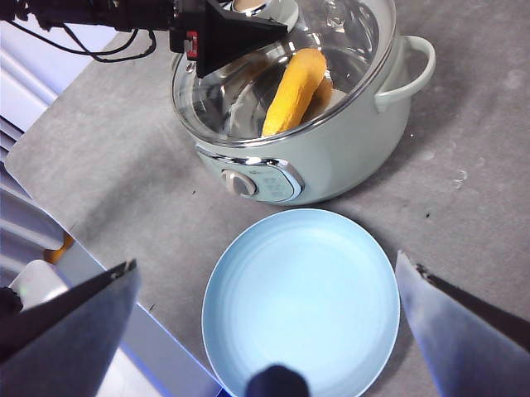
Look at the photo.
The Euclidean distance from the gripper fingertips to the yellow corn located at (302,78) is 12.9 inches.
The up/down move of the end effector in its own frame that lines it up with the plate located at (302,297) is 6.4 inches down.
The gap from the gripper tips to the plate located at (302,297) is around 10.3 inches.
